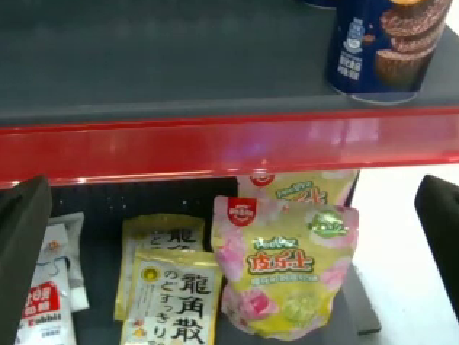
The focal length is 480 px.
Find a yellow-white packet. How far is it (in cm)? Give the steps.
Location: (169, 329)
Endpoints: (130, 307), (215, 316)
Size in the image = sqrt((215 - 130)^2 + (316 - 307)^2) = 85 px
Actual size: about 12.4 cm
Distance from the camera = focal length * actual size / size in the image = 480 * 12.4 / 85 = 70.0 cm
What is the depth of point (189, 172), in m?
0.325
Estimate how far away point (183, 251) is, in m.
0.753
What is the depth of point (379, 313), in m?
1.276
